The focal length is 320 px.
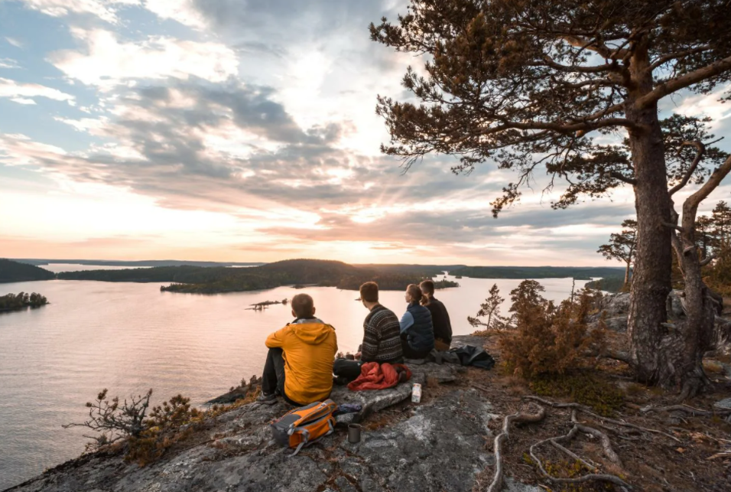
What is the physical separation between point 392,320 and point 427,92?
4473 mm

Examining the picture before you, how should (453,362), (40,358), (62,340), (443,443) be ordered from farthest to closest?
(62,340), (40,358), (453,362), (443,443)

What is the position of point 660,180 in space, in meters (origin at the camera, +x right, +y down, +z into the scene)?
(5.48, -1.23, 6.18)

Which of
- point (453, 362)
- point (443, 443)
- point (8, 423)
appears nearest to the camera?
point (443, 443)

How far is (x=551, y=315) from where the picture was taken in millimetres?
7085

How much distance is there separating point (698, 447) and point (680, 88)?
18.0 feet

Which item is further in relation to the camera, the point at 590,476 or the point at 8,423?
the point at 8,423

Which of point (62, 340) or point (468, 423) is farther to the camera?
point (62, 340)

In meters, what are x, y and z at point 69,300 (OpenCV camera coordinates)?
(-63.85, 11.61, 66.47)

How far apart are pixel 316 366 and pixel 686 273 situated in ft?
21.6

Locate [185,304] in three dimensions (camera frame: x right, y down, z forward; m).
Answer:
(-35.35, 11.43, 61.17)

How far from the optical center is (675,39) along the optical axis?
4974 mm

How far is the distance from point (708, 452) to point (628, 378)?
2.51m

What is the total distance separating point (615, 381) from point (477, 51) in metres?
6.41

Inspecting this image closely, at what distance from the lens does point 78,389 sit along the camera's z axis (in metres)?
19.8

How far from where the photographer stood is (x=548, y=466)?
12.3 feet

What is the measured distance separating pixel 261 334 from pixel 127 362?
1245 cm

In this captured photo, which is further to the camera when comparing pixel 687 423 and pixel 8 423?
pixel 8 423

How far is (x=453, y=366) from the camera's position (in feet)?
24.1

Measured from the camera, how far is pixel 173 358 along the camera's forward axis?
25.3 metres

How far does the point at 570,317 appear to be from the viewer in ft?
23.6

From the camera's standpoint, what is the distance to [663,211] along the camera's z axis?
6.13m

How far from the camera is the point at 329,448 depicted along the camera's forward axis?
4065 mm
